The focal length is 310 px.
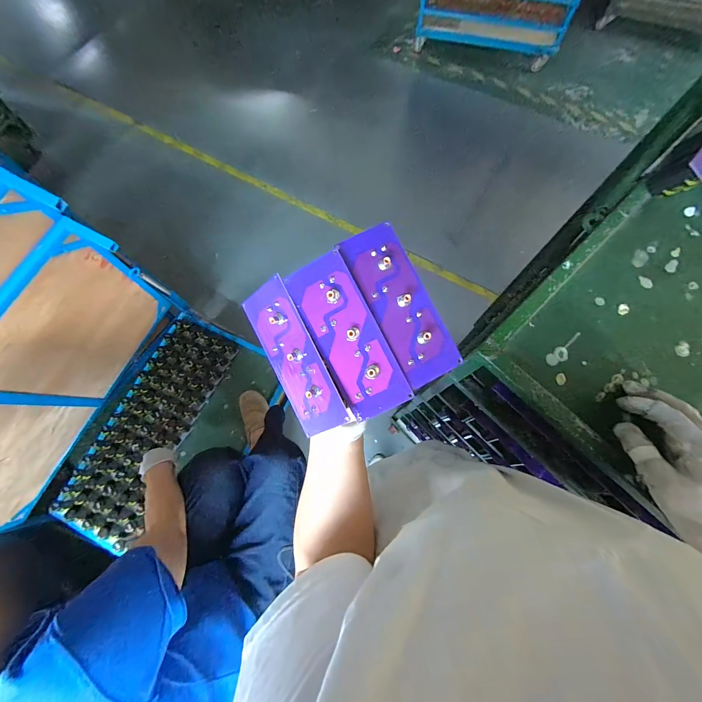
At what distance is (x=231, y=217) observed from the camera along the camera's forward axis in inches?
71.35

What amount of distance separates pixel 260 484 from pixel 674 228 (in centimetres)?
85.0

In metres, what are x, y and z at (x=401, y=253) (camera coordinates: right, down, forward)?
(0.043, -0.084, 0.265)

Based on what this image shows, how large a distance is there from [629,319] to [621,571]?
32.3 cm

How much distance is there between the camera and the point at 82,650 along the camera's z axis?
1.204 feet

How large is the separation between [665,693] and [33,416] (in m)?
1.25

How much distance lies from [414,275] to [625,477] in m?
0.31

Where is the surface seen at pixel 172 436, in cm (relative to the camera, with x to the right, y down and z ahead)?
(-67.1, 32.0, 115.3)

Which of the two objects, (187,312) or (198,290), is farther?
(198,290)

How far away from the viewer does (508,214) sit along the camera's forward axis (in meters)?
2.20

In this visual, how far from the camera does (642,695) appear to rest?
14.2 centimetres

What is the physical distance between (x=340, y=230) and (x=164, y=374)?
1.12 meters

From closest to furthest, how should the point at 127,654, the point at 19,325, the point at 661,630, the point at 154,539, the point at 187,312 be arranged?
1. the point at 661,630
2. the point at 127,654
3. the point at 154,539
4. the point at 19,325
5. the point at 187,312

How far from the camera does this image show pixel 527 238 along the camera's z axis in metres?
2.06

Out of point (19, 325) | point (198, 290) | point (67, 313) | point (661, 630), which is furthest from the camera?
point (198, 290)

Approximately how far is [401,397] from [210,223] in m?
1.95

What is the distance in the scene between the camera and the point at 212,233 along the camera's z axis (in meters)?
1.80

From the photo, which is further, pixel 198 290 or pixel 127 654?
pixel 198 290

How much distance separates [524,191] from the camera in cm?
205.2

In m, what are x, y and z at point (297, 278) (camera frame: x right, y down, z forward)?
(-0.044, -0.061, 0.257)

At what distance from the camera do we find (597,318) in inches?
15.15

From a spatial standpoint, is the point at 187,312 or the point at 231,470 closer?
the point at 231,470

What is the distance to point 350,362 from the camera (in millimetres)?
258
